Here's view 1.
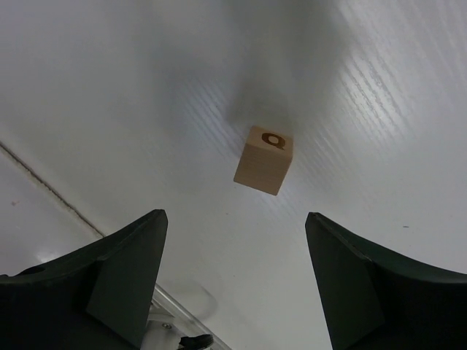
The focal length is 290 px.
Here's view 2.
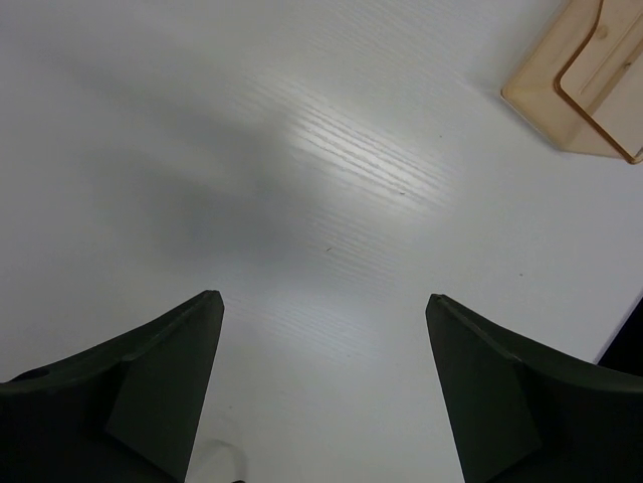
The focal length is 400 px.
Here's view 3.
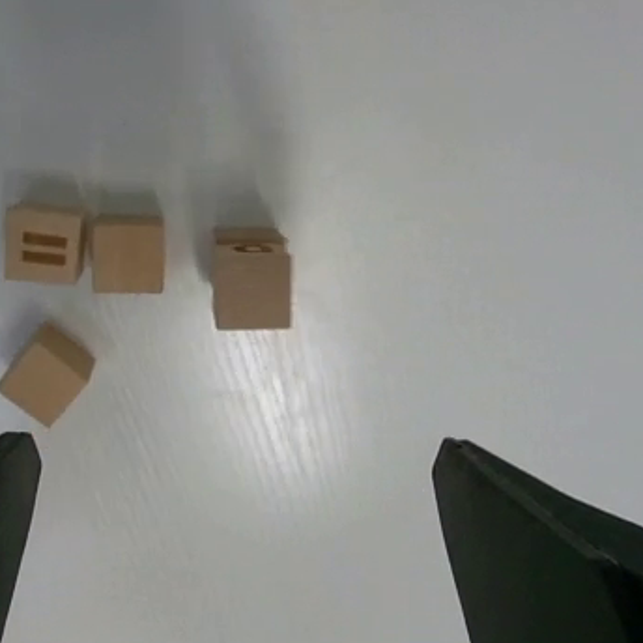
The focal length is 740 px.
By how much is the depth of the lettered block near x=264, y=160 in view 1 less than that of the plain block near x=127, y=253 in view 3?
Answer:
13.3 cm
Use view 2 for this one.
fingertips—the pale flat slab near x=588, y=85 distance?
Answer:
~27.3 cm
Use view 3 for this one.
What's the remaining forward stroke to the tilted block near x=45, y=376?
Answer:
~12.0 cm
